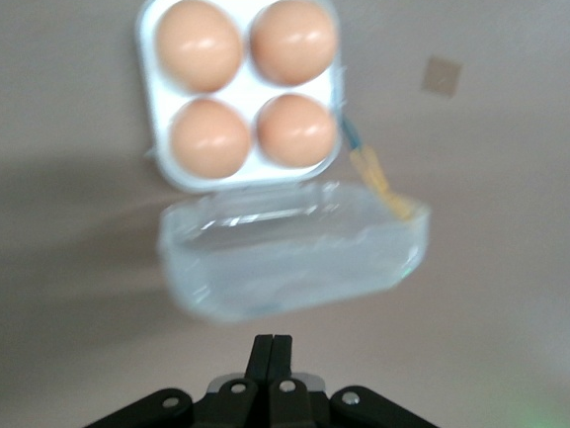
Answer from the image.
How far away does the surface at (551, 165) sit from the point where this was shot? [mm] 321 millimetres
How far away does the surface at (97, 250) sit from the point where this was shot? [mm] 228 millimetres
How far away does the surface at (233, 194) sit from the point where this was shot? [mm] 239 millimetres
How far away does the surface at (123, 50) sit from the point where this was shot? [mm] 204 millimetres
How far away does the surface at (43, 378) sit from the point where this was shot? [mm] 239 millimetres
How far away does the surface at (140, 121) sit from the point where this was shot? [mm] 216 millimetres
